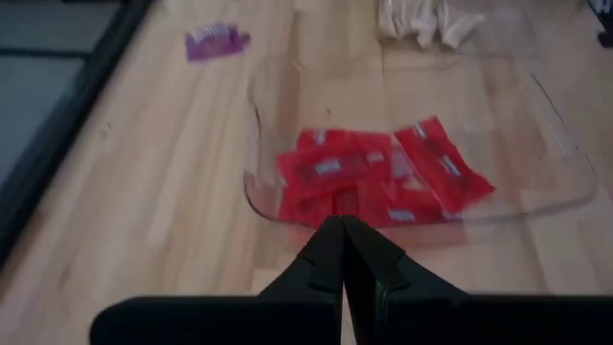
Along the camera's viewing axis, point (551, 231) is 0.308 meters out.
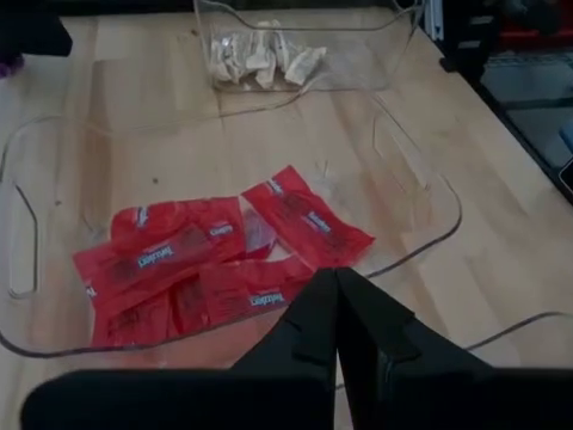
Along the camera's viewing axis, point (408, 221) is 0.356 meters out.
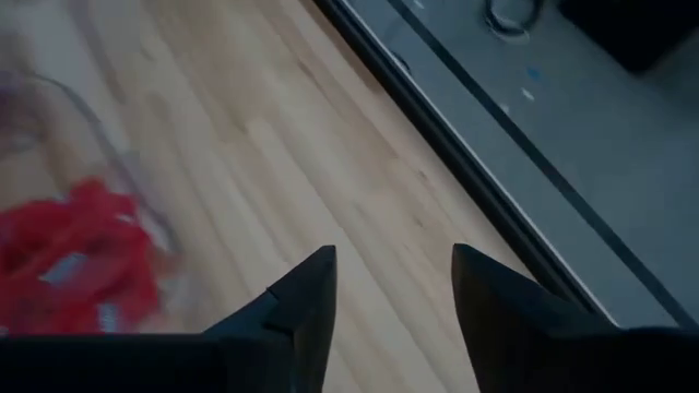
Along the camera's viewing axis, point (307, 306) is 0.069 meters out.
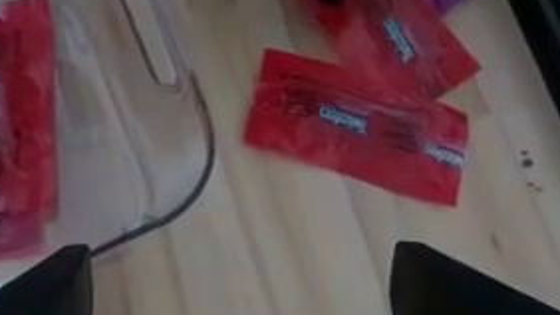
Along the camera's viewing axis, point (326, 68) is 0.347 meters out.
